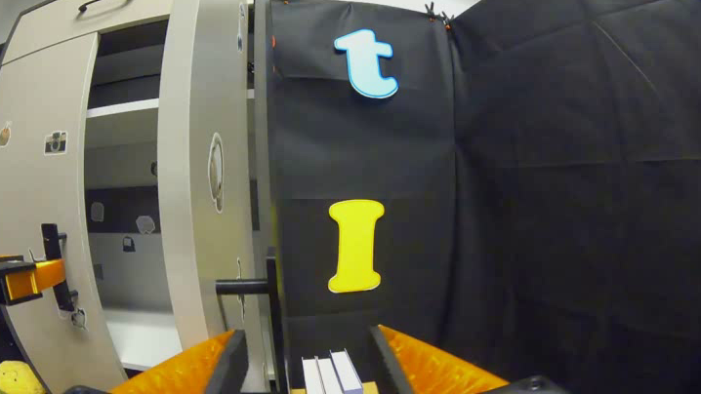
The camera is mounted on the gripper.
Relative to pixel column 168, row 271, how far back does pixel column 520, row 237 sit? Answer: 63.0 cm
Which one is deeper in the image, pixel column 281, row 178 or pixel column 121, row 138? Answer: Pixel column 281, row 178
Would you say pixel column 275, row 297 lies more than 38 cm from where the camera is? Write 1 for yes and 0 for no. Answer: 0
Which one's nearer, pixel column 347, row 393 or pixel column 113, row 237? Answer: Pixel column 347, row 393
